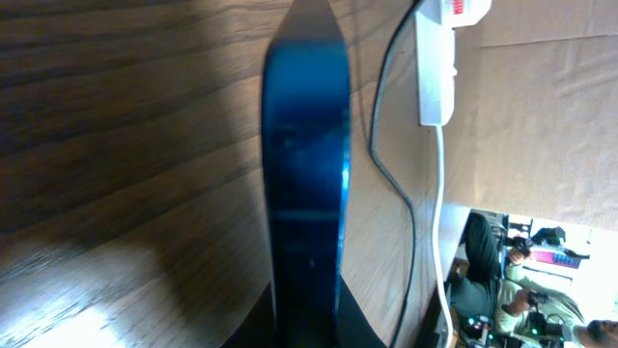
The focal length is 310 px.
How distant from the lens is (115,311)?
0.327ft

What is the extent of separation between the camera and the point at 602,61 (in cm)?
56.0

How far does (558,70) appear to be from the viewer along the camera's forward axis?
1.970 feet

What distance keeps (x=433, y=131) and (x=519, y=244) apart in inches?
80.75

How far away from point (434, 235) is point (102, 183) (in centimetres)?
41.4

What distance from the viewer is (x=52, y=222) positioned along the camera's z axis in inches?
3.29

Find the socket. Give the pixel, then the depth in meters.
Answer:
[435,68], 0.306 meters

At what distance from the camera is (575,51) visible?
1.886 feet

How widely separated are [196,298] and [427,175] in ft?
1.08

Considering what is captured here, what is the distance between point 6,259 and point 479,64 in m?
0.78

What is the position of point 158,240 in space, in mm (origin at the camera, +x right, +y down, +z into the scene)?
(-54, 23, 110)

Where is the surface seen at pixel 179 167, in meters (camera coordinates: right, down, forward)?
(-0.048, -0.002, 0.113)

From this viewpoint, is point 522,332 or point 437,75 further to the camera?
point 522,332

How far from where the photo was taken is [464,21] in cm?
27.1

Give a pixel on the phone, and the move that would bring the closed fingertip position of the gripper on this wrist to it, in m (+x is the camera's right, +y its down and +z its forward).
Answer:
(303, 174), offset (0.000, -0.034, -0.048)

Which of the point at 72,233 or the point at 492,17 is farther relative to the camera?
the point at 492,17

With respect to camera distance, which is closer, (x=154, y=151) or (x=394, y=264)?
(x=154, y=151)

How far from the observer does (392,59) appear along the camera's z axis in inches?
10.40

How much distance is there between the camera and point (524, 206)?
763mm
